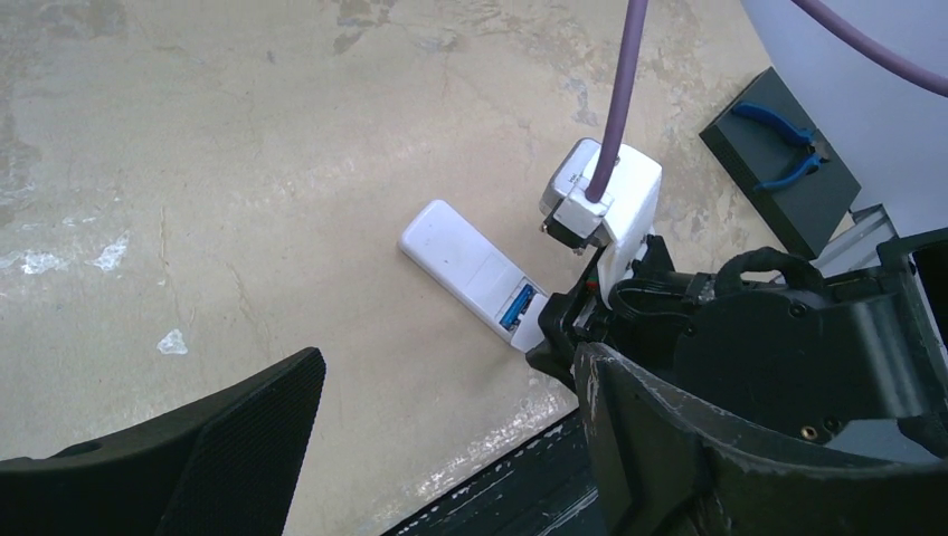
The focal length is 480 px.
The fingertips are 227 millimeters off the table.
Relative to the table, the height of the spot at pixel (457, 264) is 18 millimeters.
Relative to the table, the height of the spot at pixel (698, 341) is 236 millimeters.
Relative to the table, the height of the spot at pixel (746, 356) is 250 millimeters.
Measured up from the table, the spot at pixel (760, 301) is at 258 millimeters.
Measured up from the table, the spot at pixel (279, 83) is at 0 millimeters.
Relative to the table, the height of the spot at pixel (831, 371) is 271 millimeters.
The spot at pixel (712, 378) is 237 millimeters above the table.
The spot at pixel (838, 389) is 271 millimeters above the table.
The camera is 369 millimeters above the table.
